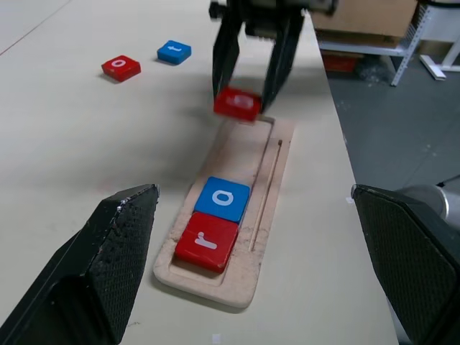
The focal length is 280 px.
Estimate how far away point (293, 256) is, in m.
0.174
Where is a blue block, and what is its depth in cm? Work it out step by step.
Pixel: (223, 199)
Opposite edges: (201, 192), (245, 205)
Size in the image = sqrt((245 - 201)**2 + (205 - 192)**2) = 46 px
Actual size ~ 3.1 cm
Depth = focal length * actual size / size in the image = 280 * 3.1 / 46 = 18.9 cm
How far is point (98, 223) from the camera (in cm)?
6.7
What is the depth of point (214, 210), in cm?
18.3
